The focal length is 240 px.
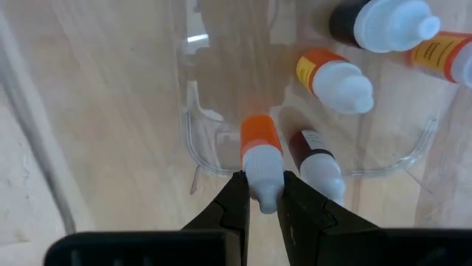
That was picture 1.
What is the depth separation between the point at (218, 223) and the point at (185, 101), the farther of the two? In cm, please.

The point at (185, 101) is farther from the camera than the point at (218, 223) by 7.1 centimeters.

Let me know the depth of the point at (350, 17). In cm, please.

The point at (350, 17) is at a depth of 9.6 centimeters.

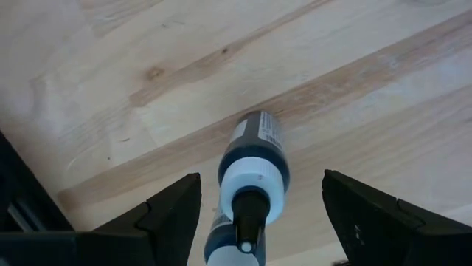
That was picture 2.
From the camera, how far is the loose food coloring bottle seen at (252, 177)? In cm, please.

In camera coordinates, the loose food coloring bottle seen at (252, 177) has a depth of 10.4 centimeters.

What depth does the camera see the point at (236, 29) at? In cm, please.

Seen from the camera, the point at (236, 29) lies at a depth of 17.8 centimeters.

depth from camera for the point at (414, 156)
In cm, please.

The point at (414, 156) is at a depth of 19.7 centimeters.

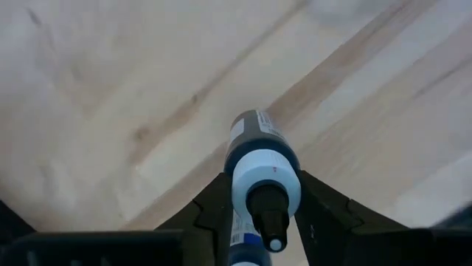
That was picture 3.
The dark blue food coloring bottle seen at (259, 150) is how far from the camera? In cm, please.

In this image, the depth of the dark blue food coloring bottle seen at (259, 150) is roughly 10.2 centimeters.

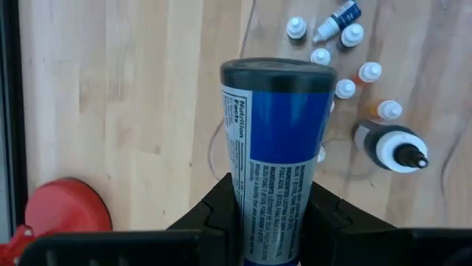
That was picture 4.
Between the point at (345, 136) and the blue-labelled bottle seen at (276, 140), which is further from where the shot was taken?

Comparing how far the blue-labelled bottle seen at (276, 140) and the point at (345, 136) are from the camera, the farther is the point at (345, 136).

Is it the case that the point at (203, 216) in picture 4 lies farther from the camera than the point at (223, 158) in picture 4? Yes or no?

No

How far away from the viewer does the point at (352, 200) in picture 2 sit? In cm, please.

Looking through the camera, the point at (352, 200) in picture 2 is about 8.1 centimeters away.

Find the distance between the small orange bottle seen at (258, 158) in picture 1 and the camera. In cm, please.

Along the camera's viewing axis, the small orange bottle seen at (258, 158) in picture 1 is 9.5 centimeters out.

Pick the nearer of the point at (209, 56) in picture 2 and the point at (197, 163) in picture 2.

Comparing the point at (209, 56) in picture 2 and the point at (197, 163) in picture 2, the smaller distance from the camera belongs to the point at (209, 56) in picture 2.

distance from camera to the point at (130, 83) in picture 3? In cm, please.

Relative to the camera, the point at (130, 83) in picture 3 sits at a depth of 20.9 centimeters.

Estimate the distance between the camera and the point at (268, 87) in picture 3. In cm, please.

The estimated depth of the point at (268, 87) in picture 3 from the camera is 20.8 centimeters.

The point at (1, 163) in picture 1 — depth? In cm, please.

The camera sees the point at (1, 163) in picture 1 at a depth of 14.7 centimeters.

